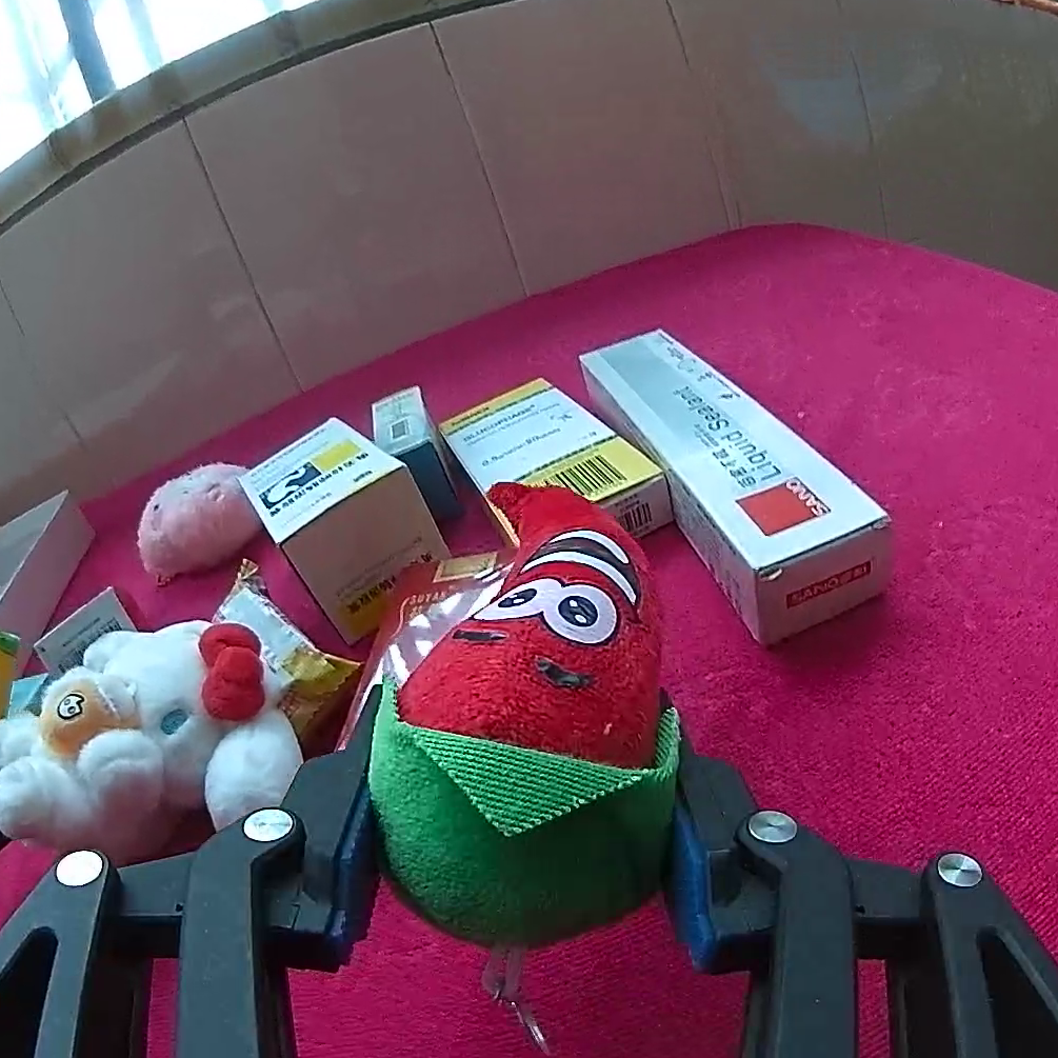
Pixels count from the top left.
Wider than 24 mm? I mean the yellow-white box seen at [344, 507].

yes

